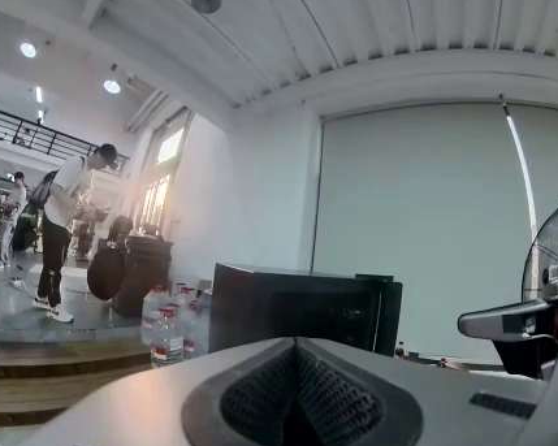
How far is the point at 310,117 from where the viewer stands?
78.51 inches

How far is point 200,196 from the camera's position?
2.821 m

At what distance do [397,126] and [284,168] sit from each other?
1.212m

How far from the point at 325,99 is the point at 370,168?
36.69 inches

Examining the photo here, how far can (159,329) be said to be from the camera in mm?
1350

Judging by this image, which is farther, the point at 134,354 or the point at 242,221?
the point at 242,221

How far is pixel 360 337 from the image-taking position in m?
0.494

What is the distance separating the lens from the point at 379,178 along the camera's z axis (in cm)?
166.2

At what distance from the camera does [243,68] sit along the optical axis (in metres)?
1.993

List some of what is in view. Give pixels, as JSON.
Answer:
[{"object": "railed mezzanine", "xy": [3, 122]}]

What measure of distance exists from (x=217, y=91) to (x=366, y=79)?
73.13 inches

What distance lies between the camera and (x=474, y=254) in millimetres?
1078

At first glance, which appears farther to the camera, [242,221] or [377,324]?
[242,221]

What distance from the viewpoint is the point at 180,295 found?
70.42 inches

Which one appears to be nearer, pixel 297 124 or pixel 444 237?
pixel 444 237

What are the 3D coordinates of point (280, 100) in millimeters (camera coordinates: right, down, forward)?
(-4, -1484, 2222)

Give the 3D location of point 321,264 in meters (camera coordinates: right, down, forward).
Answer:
(0.401, 0.389, 1.783)

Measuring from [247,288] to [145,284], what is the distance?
235.7cm
